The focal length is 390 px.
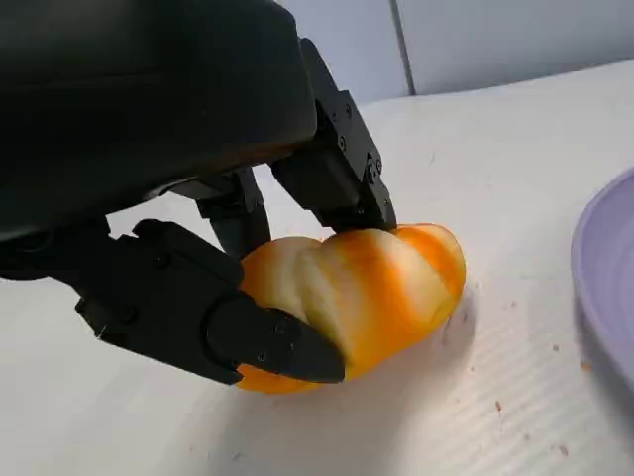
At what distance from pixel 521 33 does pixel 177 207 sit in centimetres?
37.8

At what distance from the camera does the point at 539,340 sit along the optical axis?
0.487ft

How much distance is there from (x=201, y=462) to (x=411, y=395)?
8.5cm

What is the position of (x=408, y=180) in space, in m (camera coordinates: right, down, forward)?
(0.064, -0.043, 0.289)

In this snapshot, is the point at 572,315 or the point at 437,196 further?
the point at 437,196

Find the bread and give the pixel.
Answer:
[357, 294]

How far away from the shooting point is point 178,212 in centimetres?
38.7

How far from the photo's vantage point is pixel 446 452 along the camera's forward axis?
12.6 centimetres

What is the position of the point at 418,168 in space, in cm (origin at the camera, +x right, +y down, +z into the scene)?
(7.4, -5.5, 30.1)

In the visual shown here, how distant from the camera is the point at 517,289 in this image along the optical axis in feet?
0.567

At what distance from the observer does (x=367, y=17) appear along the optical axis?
40.8 cm

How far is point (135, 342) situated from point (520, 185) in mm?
231

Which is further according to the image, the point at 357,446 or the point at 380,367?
the point at 380,367

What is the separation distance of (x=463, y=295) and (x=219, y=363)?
0.408 feet

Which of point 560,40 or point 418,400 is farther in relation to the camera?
point 560,40

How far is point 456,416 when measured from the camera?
0.441ft

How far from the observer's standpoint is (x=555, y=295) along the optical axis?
0.536 feet

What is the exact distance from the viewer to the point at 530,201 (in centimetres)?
22.2
